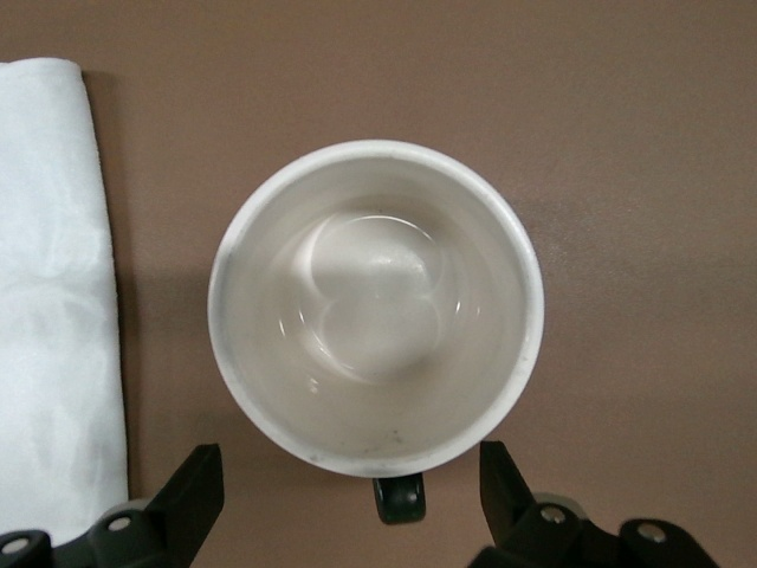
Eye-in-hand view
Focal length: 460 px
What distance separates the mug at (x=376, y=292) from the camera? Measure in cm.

21.0 centimetres

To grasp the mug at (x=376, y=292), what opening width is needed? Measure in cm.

9.3 centimetres

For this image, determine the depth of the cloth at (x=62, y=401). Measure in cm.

21.0 centimetres

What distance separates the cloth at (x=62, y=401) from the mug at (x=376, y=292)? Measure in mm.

154 millimetres

